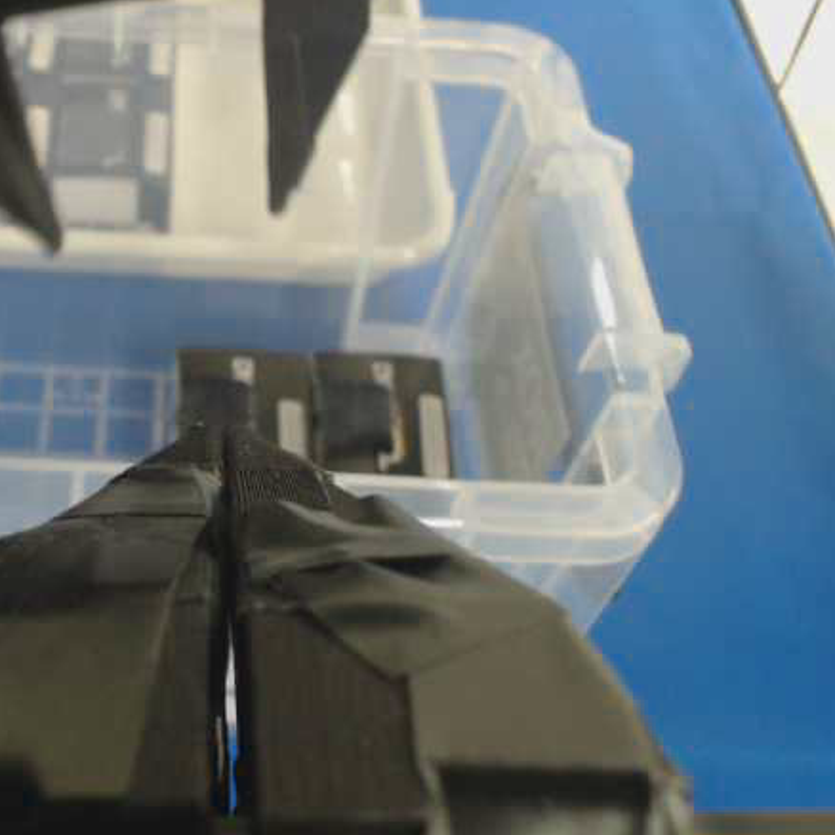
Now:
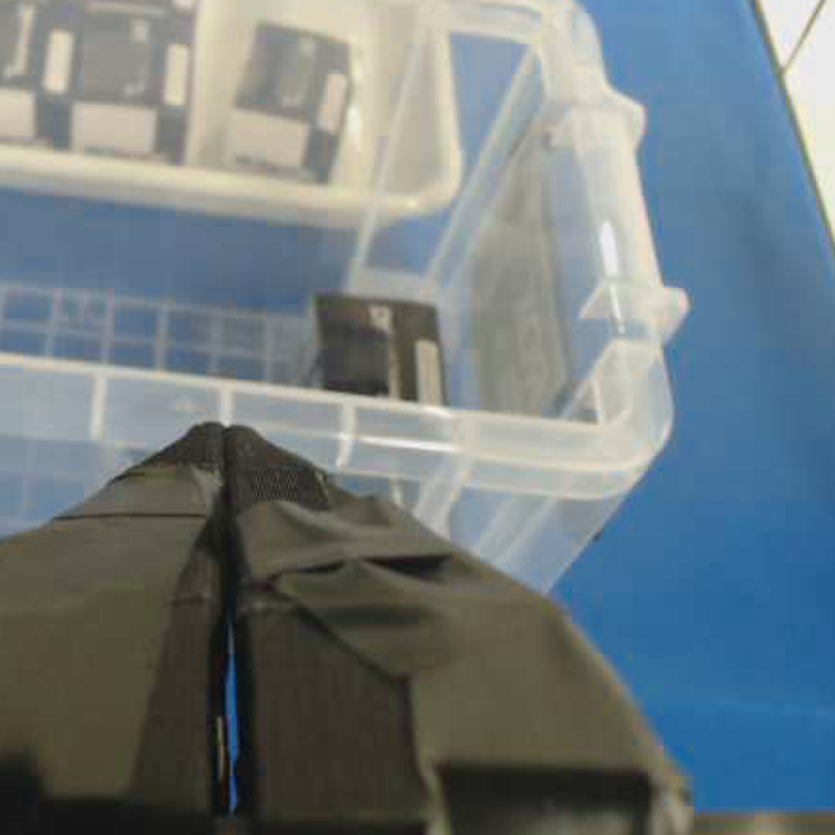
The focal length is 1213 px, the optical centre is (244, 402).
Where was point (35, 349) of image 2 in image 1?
[26, 435]
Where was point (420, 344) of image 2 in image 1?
[423, 399]
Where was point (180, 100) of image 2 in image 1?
[161, 167]
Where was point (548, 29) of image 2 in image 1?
[527, 74]
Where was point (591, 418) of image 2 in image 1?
[598, 477]
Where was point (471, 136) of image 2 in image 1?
[460, 183]
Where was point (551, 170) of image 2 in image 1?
[541, 217]
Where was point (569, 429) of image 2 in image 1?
[573, 494]
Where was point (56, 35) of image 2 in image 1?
[33, 111]
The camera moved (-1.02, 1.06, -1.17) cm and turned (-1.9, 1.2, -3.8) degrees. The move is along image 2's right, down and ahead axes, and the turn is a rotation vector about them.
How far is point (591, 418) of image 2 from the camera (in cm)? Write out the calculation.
In image 1: (598, 477)
Lens distortion: small
Corrected for the turn = (598, 477) rotated by (1.9, -1.2, 3.8) degrees = (566, 459)
Parallax in y = 459 − 418 = 41 px
Pixels from centre = 459 − 402 = 57 px
Depth = (focal length × move down − pixels from centre × move ahead) / parallax = (1213 × 1.06 − 57 × (-1.17)) / 41 = (1285.78 − (-66.69)) / 41 = 1352.47 / 41 = 33.0 cm
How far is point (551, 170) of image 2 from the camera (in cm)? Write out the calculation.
In image 1: (541, 217)
Lens distortion: small
Corrected for the turn = (541, 217) rotated by (1.9, -1.2, 3.8) degrees = (529, 196)
Parallax in y = 196 − 170 = 26 px
Pixels from centre = 196 − 402 = -206 px
Depth = (focal length × move down − pixels from centre × move ahead) / parallax = (1213 × 1.06 − (-206) × (-1.17)) / 26 = (1285.78 − 241.02) / 26 = 1044.76 / 26 = 40.2 cm
